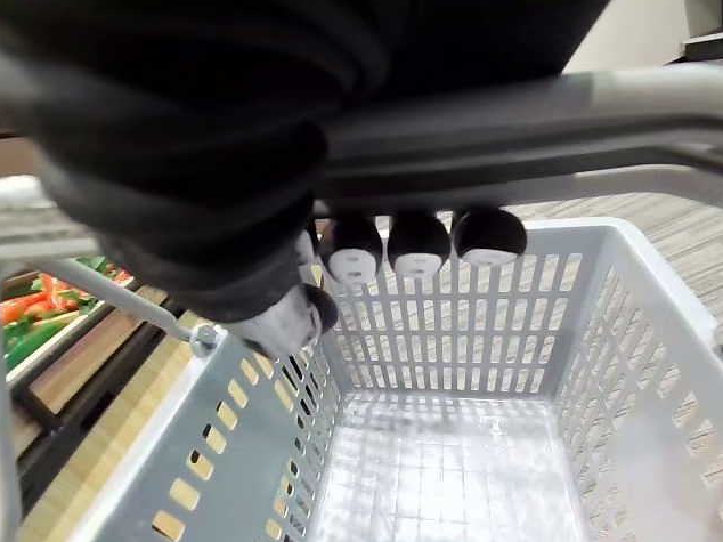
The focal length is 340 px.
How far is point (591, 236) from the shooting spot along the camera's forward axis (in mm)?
236

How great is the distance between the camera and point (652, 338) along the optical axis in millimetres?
172

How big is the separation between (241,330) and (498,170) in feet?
0.21

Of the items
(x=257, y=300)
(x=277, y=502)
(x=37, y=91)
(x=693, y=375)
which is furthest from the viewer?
(x=277, y=502)

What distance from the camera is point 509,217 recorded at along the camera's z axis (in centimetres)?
8.7

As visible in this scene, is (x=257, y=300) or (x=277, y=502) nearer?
(x=257, y=300)

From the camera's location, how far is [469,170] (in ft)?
0.23

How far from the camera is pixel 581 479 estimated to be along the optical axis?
0.26 meters

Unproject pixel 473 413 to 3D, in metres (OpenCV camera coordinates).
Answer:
(0.111, 0.141, 0.337)

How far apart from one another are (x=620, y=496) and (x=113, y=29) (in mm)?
279

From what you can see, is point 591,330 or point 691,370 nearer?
point 691,370

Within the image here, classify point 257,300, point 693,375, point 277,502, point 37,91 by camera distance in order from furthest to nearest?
1. point 277,502
2. point 693,375
3. point 257,300
4. point 37,91

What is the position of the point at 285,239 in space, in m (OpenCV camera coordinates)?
(-0.014, -0.006, 0.061)

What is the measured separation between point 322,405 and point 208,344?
0.547 feet

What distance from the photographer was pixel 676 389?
0.488ft

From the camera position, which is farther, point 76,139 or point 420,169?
point 420,169

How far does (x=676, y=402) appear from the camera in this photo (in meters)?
0.15

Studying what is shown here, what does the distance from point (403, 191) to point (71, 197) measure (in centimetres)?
6.0

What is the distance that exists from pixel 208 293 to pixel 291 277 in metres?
0.02

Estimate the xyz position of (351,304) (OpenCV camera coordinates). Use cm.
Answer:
(-0.9, 3.0, 30.7)

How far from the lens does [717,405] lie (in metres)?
0.12

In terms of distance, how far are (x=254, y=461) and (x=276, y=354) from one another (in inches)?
6.78

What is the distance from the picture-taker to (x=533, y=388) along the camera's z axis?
0.33 metres
